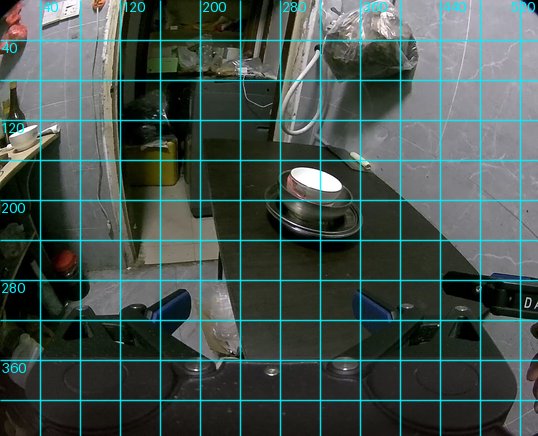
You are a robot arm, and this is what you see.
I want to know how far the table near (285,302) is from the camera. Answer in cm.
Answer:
I'd estimate 29.2 cm.
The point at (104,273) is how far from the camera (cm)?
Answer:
It's about 110.0 cm away.
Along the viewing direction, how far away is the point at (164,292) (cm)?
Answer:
Estimated at 111.1 cm.
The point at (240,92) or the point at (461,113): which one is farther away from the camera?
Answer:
My answer is the point at (240,92).
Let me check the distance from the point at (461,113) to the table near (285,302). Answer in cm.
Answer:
The distance is about 54.7 cm.
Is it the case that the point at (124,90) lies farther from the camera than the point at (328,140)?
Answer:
Yes.
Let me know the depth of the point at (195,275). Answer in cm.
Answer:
Around 123.6 cm.
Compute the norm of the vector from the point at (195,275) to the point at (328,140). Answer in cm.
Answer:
The distance is about 90.3 cm.
